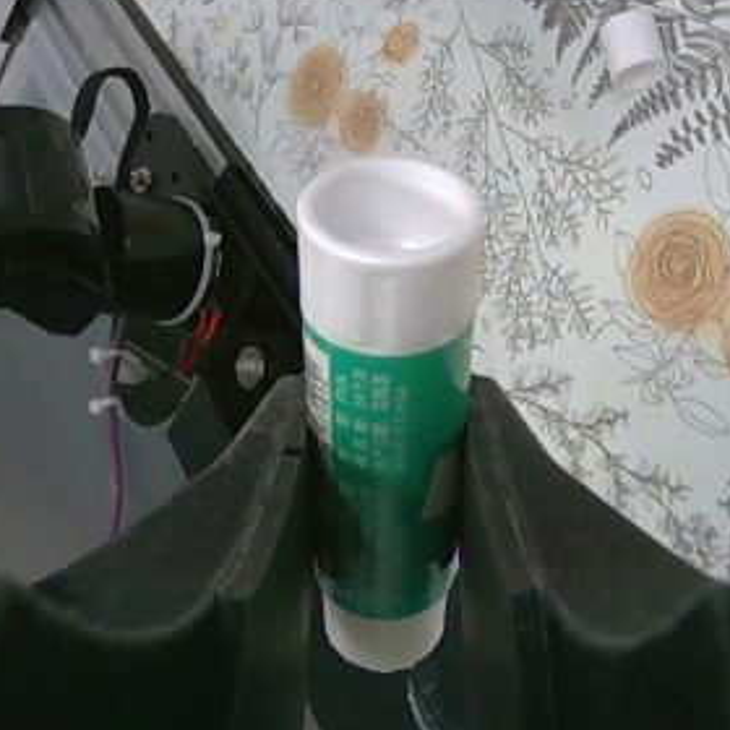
how wide the glue stick is?
0.018 m
Which one is closer up, the small white cap near (629, 40) or the glue stick?
A: the small white cap
B: the glue stick
B
